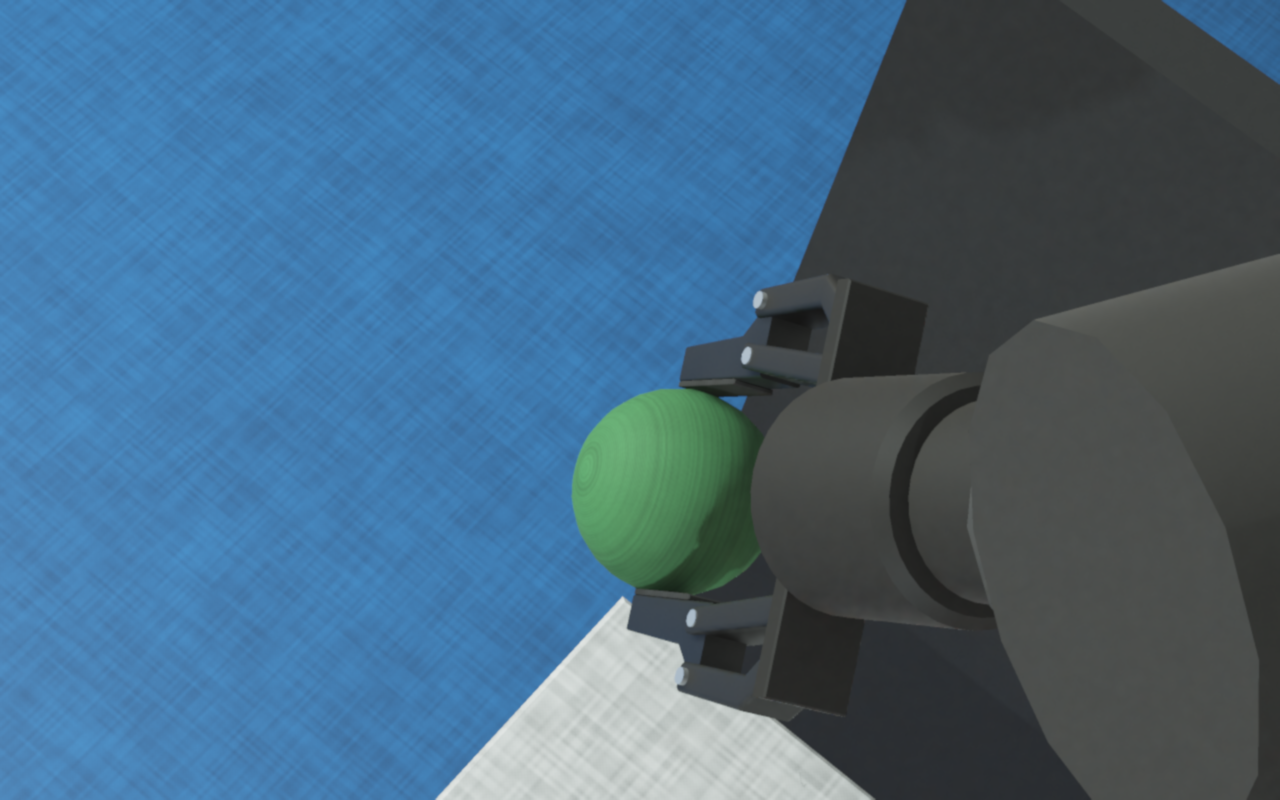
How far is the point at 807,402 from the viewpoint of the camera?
0.628 m

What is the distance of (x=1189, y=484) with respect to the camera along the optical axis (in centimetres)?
43.3

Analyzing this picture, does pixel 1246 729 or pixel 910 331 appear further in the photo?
pixel 910 331

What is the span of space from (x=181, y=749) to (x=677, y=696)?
728 mm

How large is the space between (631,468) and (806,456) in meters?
0.099

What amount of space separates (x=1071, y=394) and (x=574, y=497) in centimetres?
27.2

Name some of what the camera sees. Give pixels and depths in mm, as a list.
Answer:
- ball (669,491): 697 mm

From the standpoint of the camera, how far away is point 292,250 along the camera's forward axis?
173.5cm

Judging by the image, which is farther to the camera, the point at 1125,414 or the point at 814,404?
the point at 814,404

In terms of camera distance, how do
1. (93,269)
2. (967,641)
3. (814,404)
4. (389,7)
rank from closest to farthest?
(814,404) → (967,641) → (93,269) → (389,7)

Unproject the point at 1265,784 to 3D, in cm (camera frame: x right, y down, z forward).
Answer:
(10.4, 6.4, 44.0)

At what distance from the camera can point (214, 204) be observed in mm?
1742

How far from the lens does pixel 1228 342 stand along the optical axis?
0.449 metres

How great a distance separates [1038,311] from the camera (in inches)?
30.75

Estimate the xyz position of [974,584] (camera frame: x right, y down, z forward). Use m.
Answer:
(0.072, 0.040, 0.571)

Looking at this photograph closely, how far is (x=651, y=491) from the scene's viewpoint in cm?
69.8

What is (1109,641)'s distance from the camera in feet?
1.555

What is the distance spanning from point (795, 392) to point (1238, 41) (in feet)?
3.765
